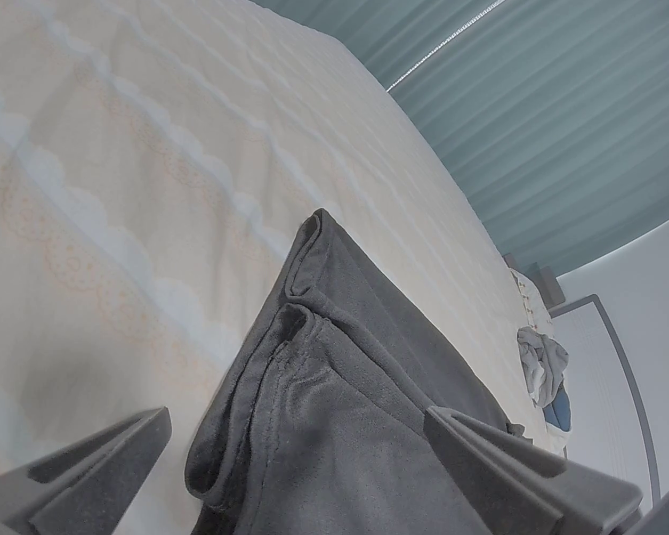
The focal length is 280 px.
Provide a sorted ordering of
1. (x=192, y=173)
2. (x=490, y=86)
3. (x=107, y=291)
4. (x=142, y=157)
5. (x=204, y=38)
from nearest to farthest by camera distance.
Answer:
1. (x=107, y=291)
2. (x=142, y=157)
3. (x=192, y=173)
4. (x=204, y=38)
5. (x=490, y=86)

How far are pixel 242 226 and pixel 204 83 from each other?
0.135 metres

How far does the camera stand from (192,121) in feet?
0.492

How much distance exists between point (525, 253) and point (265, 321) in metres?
2.111

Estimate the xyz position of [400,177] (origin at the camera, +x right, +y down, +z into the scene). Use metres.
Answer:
(0.112, -0.150, 0.452)

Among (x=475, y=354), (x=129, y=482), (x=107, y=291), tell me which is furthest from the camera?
(x=475, y=354)

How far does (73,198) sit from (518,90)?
1788 millimetres

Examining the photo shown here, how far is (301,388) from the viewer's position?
0.424 ft

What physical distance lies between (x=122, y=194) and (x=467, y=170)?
175.4cm

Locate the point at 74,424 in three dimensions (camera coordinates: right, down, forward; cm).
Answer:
(-7.9, 4.9, 5.4)

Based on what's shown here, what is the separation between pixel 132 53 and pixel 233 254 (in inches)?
6.80

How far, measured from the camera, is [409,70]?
4.167 feet

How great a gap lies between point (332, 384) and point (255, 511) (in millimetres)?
72

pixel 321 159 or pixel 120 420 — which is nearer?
pixel 120 420

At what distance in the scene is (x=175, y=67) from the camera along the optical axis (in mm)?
161

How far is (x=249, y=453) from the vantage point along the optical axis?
0.095 metres

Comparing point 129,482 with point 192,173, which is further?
point 192,173

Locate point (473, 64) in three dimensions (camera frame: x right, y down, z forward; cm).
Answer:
(73.6, -102.9, 117.4)

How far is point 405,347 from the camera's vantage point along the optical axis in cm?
21.4

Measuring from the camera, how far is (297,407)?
0.399 ft

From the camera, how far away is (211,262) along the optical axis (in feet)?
0.407

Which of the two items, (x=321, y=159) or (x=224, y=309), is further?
(x=321, y=159)

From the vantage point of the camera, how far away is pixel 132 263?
91mm
